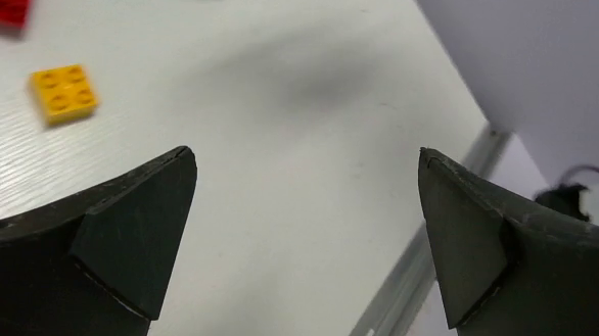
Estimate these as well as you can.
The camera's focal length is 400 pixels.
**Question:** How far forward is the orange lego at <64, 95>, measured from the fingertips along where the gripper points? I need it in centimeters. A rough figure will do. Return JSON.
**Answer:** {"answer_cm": 9}

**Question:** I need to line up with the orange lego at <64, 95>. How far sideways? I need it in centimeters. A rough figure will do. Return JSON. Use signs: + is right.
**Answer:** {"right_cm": -16}

